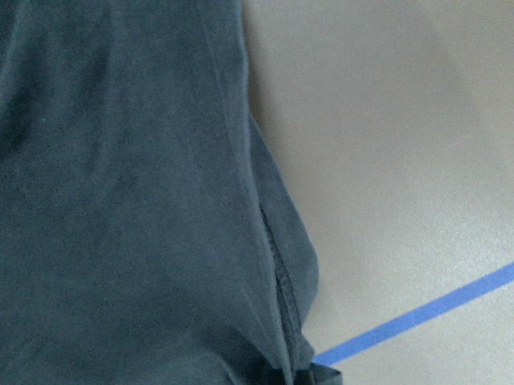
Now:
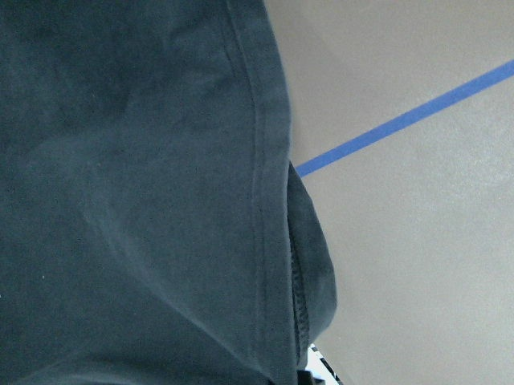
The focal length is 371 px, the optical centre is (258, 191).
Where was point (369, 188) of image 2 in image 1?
[463, 359]
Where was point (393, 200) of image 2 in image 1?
[497, 373]
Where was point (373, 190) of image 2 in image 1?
[470, 361]
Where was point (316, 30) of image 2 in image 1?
[393, 165]
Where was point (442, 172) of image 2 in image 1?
out of view
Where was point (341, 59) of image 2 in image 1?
[424, 199]
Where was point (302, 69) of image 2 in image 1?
[375, 210]
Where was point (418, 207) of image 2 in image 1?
out of view
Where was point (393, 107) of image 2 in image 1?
[493, 255]
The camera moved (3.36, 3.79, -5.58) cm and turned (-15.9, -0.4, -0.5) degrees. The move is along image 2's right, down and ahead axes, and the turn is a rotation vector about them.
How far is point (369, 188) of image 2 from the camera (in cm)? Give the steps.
In image 1: (463, 359)
Lens distortion: small
Without the rotation = (463, 359) rotated by (15.9, 0.4, 0.5) degrees = (449, 248)
Disparity in x = 449 − 369 = 80 px
Pixels from centre = 449 − 258 = 191 px
Depth = (focal length × move right − pixels from centre × move ahead) ÷ disparity = (371 × 3.36 − 191 × (-5.58)) ÷ 80 = (1246.56 − (-1065.78)) ÷ 80 = 2312.34 ÷ 80 = 28.9 cm
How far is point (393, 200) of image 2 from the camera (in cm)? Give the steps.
In image 1: (497, 373)
Lens distortion: small
Without the rotation = (497, 373) rotated by (15.9, 0.4, 0.5) degrees = (478, 260)
Disparity in x = 478 − 393 = 85 px
Pixels from centre = 478 − 258 = 220 px
Depth = (focal length × move right − pixels from centre × move ahead) ÷ disparity = (371 × 3.36 − 220 × (-5.58)) ÷ 85 = (1246.56 − (-1227.6)) ÷ 85 = 2474.16 ÷ 85 = 29.1 cm
